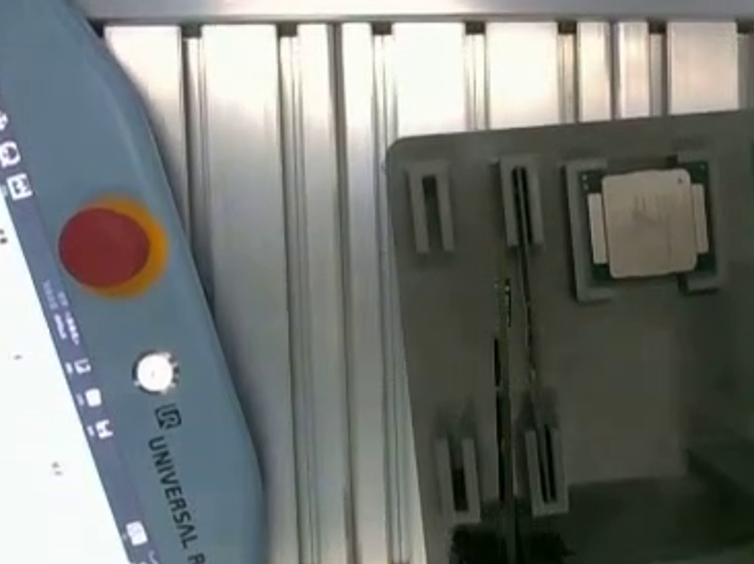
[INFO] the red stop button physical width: 3.1 cm
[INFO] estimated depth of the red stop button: 28.9 cm
